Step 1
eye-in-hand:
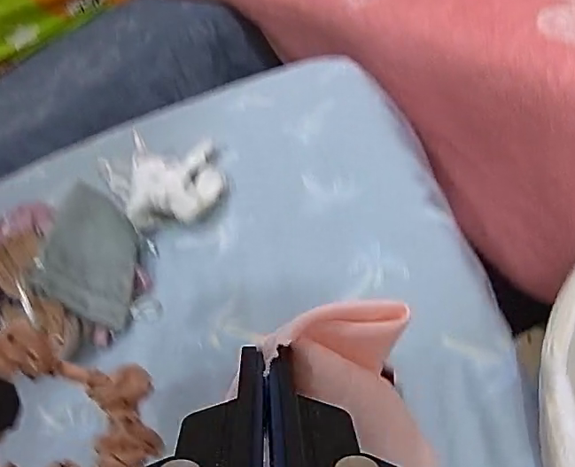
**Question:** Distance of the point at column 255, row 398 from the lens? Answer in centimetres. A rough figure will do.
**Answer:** 10

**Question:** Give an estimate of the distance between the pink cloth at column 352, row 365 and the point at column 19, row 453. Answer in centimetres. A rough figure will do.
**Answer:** 26

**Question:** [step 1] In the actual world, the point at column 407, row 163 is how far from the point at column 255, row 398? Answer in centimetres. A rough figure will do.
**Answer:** 30

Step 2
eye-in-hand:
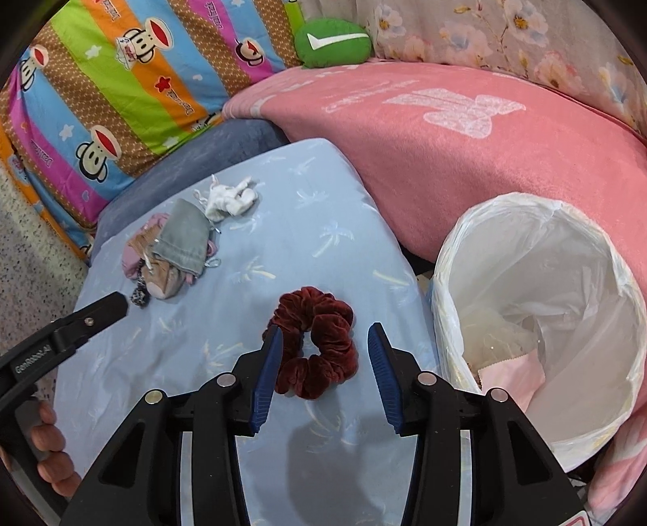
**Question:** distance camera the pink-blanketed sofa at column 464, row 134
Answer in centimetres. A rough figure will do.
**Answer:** 26

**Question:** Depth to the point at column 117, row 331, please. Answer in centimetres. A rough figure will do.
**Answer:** 26

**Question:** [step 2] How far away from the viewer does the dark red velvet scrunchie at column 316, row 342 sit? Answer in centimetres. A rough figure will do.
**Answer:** 18

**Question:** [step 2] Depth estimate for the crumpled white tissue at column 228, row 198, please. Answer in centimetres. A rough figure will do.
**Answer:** 30

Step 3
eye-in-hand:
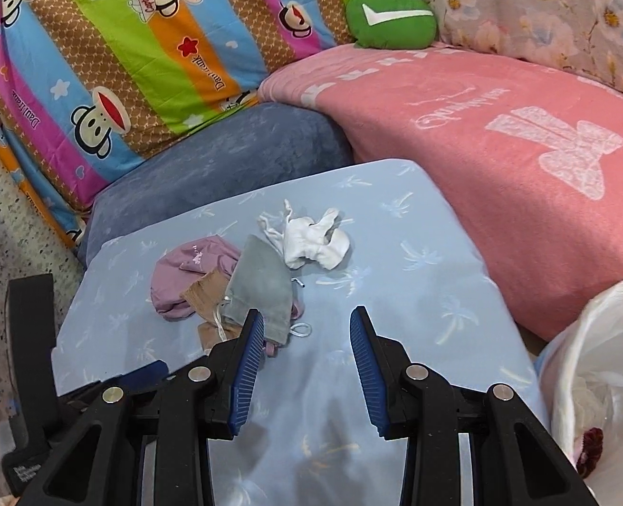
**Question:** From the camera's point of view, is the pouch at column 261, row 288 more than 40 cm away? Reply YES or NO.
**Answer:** NO

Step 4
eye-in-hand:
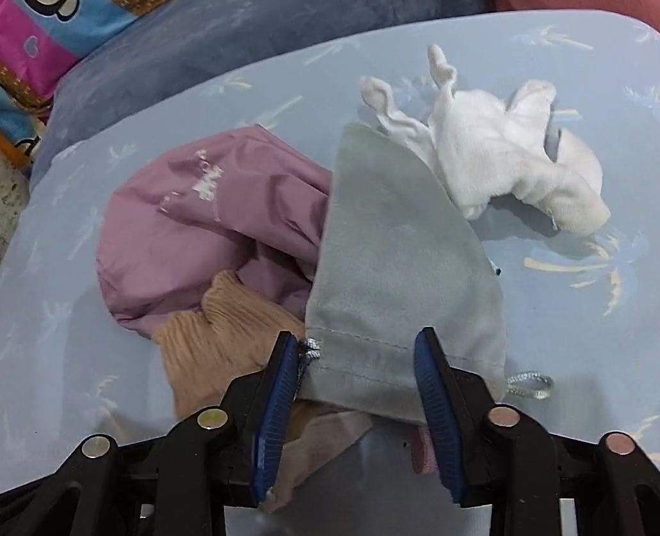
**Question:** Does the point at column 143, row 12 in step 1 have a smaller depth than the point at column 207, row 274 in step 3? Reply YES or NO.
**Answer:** NO

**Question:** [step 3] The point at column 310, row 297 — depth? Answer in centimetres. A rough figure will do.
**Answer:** 31

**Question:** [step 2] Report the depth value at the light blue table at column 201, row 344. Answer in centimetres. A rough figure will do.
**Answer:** 22

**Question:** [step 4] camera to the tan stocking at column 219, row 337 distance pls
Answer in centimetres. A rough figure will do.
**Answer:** 15

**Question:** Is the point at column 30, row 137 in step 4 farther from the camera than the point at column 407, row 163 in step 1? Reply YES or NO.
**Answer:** YES

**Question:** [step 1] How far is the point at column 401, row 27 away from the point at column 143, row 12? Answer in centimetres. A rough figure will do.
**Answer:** 61

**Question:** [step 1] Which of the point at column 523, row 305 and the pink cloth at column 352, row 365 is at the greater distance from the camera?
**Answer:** point at column 523, row 305

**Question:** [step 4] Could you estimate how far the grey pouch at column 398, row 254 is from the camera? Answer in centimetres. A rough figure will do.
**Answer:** 12

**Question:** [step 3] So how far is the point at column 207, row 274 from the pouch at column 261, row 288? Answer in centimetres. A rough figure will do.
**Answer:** 6

